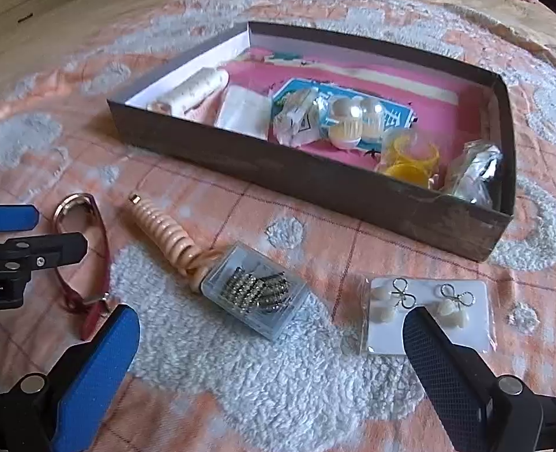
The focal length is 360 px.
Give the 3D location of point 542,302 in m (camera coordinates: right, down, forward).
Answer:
(0.151, 0.045, 0.158)

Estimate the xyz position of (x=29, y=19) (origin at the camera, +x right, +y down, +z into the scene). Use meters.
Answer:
(-1.609, -1.328, 1.578)

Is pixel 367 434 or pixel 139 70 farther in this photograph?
pixel 139 70

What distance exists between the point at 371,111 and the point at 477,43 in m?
0.416

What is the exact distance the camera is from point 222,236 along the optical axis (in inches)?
8.03

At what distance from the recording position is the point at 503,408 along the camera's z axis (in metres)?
0.061

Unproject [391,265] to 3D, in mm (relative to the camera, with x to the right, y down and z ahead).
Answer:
(62, 22, 187)

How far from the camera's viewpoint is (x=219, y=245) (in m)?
0.200

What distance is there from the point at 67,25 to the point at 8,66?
0.259 m

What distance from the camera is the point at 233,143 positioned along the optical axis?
21.5 cm

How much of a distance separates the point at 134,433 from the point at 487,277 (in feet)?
0.663

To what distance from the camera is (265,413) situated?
14.4 centimetres

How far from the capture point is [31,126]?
1.023 ft

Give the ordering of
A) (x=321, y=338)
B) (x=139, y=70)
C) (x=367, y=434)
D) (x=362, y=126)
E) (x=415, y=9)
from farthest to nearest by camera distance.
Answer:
1. (x=415, y=9)
2. (x=139, y=70)
3. (x=362, y=126)
4. (x=321, y=338)
5. (x=367, y=434)

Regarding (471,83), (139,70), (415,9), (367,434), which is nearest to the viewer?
(367,434)

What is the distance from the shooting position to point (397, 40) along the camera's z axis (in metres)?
0.421

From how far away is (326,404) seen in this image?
5.73 inches

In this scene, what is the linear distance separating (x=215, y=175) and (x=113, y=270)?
9.4 cm

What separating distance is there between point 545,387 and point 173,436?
182mm

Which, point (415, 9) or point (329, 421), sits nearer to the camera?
point (329, 421)

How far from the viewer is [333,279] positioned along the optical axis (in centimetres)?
18.5

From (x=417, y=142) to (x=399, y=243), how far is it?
8.5 centimetres

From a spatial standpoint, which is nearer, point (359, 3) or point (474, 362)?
point (474, 362)
